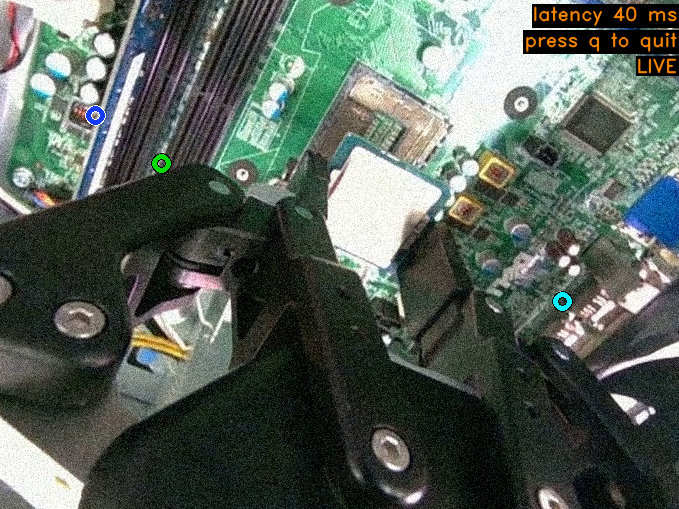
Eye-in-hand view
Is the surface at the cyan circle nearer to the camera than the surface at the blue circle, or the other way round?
the surface at the blue circle

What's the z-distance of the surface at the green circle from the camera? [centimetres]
18.1 centimeters

